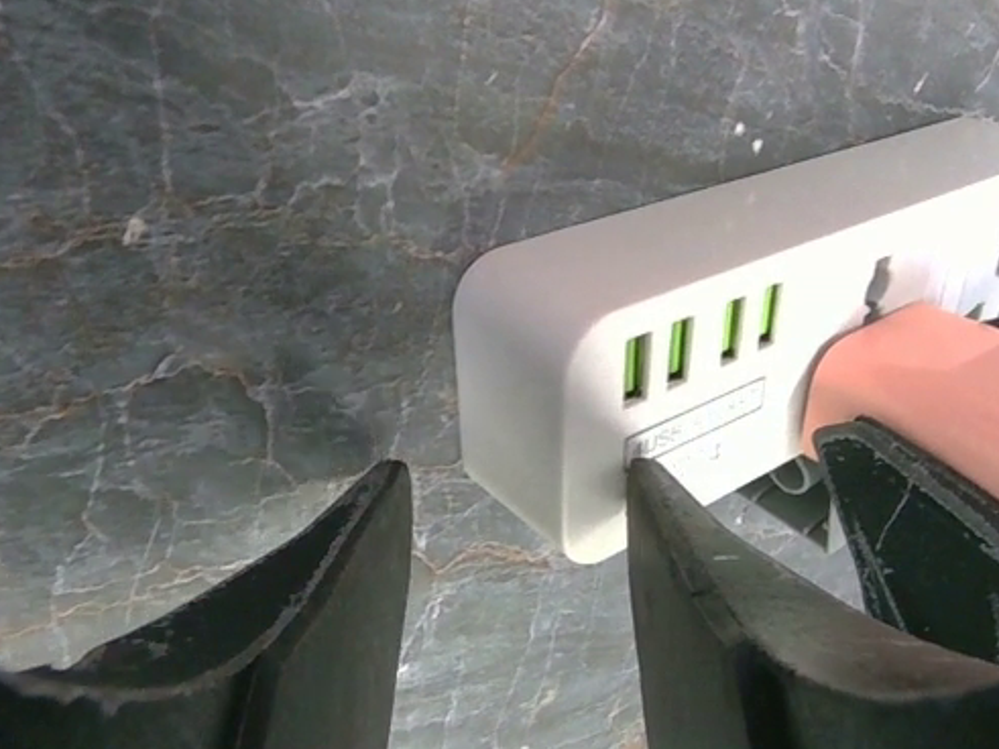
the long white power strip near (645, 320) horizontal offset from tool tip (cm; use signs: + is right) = 2.1
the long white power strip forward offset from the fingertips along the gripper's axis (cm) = 1.1
